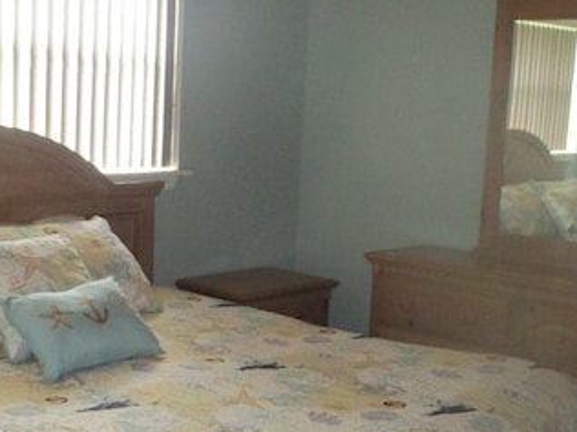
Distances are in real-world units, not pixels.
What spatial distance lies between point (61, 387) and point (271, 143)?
7.77ft

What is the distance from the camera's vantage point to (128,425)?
2.26 m

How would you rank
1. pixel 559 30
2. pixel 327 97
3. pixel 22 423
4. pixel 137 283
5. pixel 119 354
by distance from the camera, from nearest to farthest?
pixel 22 423
pixel 119 354
pixel 137 283
pixel 559 30
pixel 327 97

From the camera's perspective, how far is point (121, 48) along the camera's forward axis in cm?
403

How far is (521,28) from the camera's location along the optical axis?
4138mm

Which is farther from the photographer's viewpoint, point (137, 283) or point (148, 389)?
point (137, 283)

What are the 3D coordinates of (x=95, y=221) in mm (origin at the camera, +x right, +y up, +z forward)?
(-680, -20, 3513)

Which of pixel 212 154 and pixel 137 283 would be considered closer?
pixel 137 283

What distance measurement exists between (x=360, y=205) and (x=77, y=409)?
2.58 metres

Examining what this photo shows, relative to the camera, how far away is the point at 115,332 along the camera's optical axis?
9.08 ft

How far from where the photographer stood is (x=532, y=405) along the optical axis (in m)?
2.63

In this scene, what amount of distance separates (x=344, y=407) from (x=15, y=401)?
812 mm

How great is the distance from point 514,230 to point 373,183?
0.79 meters

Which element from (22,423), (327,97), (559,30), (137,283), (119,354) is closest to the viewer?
(22,423)

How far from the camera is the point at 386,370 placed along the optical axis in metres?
2.83

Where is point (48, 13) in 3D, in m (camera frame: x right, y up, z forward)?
(-0.89, 0.75, 3.73)

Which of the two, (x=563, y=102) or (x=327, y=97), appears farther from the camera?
(x=327, y=97)

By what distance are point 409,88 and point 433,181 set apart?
437 millimetres

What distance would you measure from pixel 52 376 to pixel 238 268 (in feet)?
6.89

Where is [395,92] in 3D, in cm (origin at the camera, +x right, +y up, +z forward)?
(49, 56, 460)

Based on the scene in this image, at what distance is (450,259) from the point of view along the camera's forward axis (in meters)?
4.12

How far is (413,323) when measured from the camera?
13.5ft

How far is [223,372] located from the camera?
2746mm
